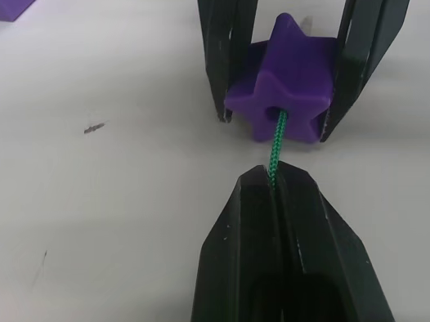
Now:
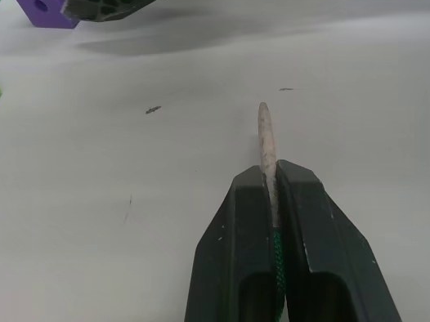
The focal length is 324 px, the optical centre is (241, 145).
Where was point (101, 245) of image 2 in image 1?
[29, 292]
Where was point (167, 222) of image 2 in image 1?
[117, 265]
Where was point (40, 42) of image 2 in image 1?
out of view
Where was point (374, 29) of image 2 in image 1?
hidden
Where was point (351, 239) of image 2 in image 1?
on the gripper
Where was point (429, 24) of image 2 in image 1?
out of view
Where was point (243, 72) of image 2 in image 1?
hidden
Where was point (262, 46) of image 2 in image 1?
hidden
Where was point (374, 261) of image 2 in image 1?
on the gripper
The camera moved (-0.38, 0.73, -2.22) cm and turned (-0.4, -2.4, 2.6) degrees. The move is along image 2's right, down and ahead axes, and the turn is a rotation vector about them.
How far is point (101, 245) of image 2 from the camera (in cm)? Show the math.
Same point in image 1: (29, 292)
Lens distortion: small
With the camera's turn undone = (29, 292) rotated by (0.4, 2.4, -2.6) degrees = (55, 294)
Shift in y = 294 − 245 = 49 px
Pixels from centre = 294 − 145 = 149 px
Depth = (focal length × move down − pixels from centre × move ahead) / shift = (324 × 0.73 − 149 × (-2.22)) / 49 = (236.52 − (-330.78)) / 49 = 567.3 / 49 = 11.6 cm
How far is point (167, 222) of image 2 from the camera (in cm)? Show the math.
Same point in image 1: (117, 265)
Lens distortion: small
With the camera's turn undone = (117, 265) rotated by (0.4, 2.4, -2.6) degrees = (138, 266)
Shift in y = 266 − 222 = 44 px
Pixels from centre = 266 − 145 = 121 px
Depth = (focal length × move down − pixels from centre × move ahead) / shift = (324 × 0.73 − 121 × (-2.22)) / 44 = (236.52 − (-268.62)) / 44 = 505.14 / 44 = 11.5 cm
